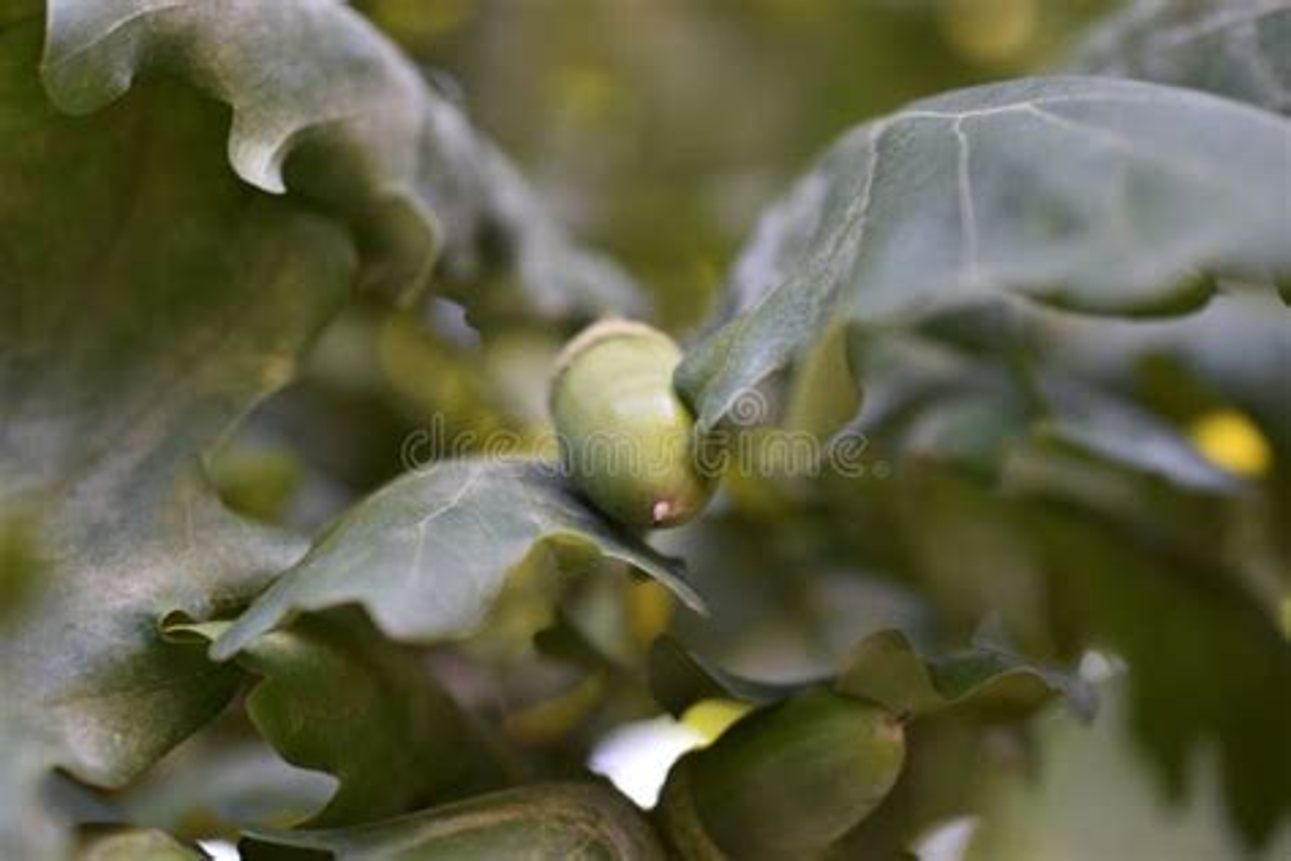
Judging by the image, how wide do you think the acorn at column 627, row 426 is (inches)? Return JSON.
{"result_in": 0.6}
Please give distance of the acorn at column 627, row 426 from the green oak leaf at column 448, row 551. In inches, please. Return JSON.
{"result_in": 1.2}
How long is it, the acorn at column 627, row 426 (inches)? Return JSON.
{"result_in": 0.9}
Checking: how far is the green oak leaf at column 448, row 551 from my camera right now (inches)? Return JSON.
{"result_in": 11.6}
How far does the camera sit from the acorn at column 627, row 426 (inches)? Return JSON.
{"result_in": 12.5}
